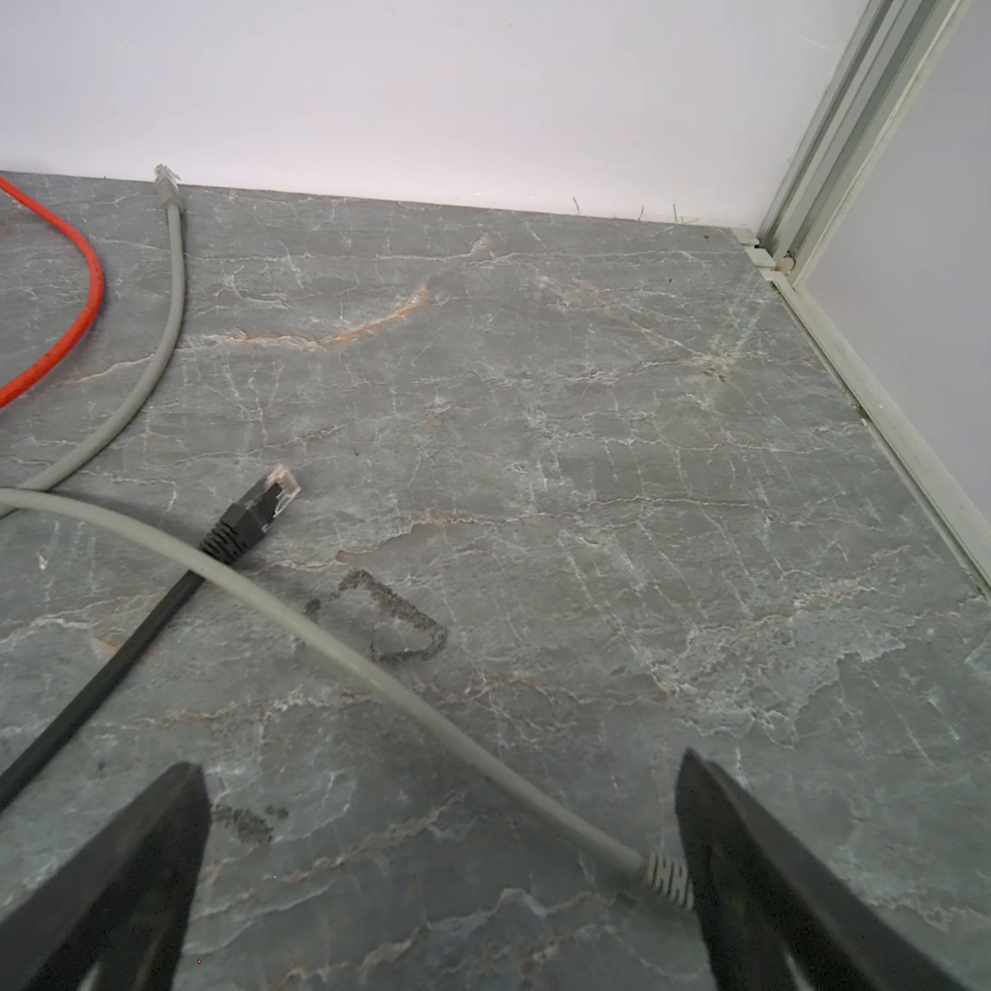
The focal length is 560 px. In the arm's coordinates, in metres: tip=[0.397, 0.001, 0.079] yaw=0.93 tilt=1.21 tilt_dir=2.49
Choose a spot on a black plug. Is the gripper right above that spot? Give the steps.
Black plug: pixel (271, 498)
Going straight down, the gripper lands at: (422, 872)
Gap right in the image: about -0.056 m
Gap up in the image: about 0.104 m
Image right, in the arm's axes = (cos(yaw), sin(yaw)) = (cos(0.93), sin(0.93)) = (0.598, 0.802)
Image up, in the arm's axes = (-sin(yaw), cos(yaw)) = (-0.802, 0.598)
Move = gap right * image right + gap up * image up = -0.056 * (0.598, 0.802) + 0.104 * (-0.802, 0.598) = (-0.117, 0.017) m
Target = tip + move = (0.397, 0.001) + (-0.117, 0.017) = (0.280, 0.018) m
Distance to move = sqrt((-0.117)^2 + 0.017^2) = 0.118 m
Lined up (within 0.02 m)? 0.118 >= 0.02, so no
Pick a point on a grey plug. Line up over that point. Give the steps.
Grey plug: pixel (666, 880)
Going straight down, the gripper lands at: (422, 872)
Gap right in the image: about 0.063 m
Gap up in the image: about -0.001 m
Image right, in the arm's axes = (cos(yaw), sin(yaw)) = (cos(0.93), sin(0.93)) = (0.598, 0.802)
Image up, in the arm's axes = (-sin(yaw), cos(yaw)) = (-0.802, 0.598)
Move = gap right * image right + gap up * image up = 0.063 * (0.598, 0.802) + (-0.001) * (-0.802, 0.598) = (0.038, 0.050) m
Target = tip + move = (0.397, 0.001) + (0.038, 0.050) = (0.435, 0.051) m
Distance to move = sqrt(0.038^2 + 0.050^2) = 0.063 m
Lined up before the move (within 0.02 m)? 0.063 >= 0.02, so no
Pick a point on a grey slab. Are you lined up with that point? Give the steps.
Grey slab: pixel (670, 430)
Going straight down, the gripper lands at: (422, 872)
Gap right in the image: about 0.111 m
Gap up in the image: about 0.162 m
Image right, in the arm's axes = (cos(yaw), sin(yaw)) = (cos(0.93), sin(0.93)) = (0.598, 0.802)
Image up, in the arm's axes = (-sin(yaw), cos(yaw)) = (-0.802, 0.598)
Move = gap right * image right + gap up * image up = 0.111 * (0.598, 0.802) + 0.162 * (-0.802, 0.598) = (-0.064, 0.186) m
Target = tip + move = (0.397, 0.001) + (-0.064, 0.186) = (0.333, 0.187) m
Distance to move = sqrt((-0.064)^2 + 0.186^2) = 0.197 m
Lined up (within 0.02 m)? 0.197 >= 0.02, so no
